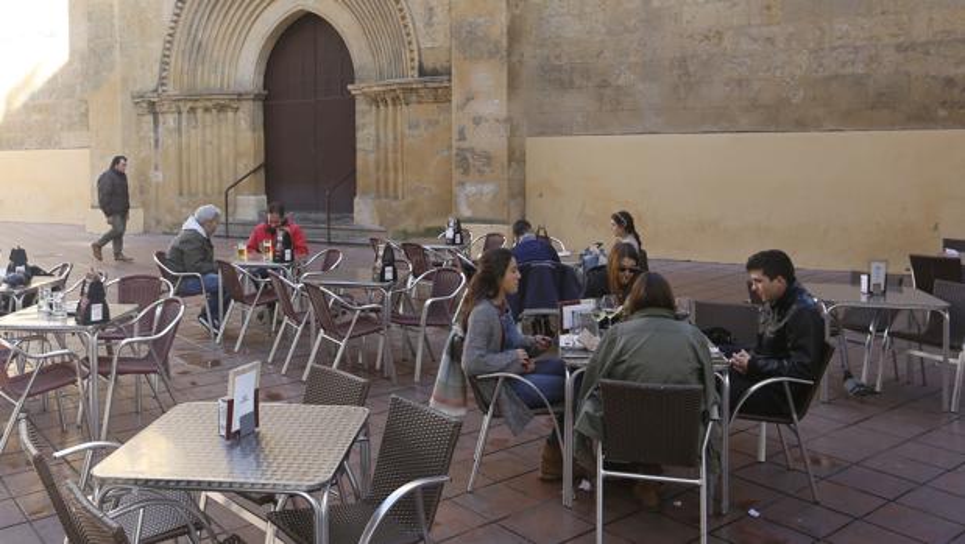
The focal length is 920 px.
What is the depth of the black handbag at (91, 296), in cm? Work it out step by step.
Endpoints: (89, 273), (94, 325)
Real span ≈ 28.2 cm
Apparent span = √((94 − 89)² + (325 − 273)²) = 52 px
Depth = focal length × real span / apparent span = 920 × 28.2 / 52 = 498.9 cm
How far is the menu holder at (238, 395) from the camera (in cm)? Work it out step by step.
Endpoints: (239, 365), (237, 437)
Real span ≈ 23.1 cm
Apparent span = √((239 − 237)² + (437 − 365)²) = 72 px
Depth = focal length × real span / apparent span = 920 × 23.1 / 72 = 295.2 cm
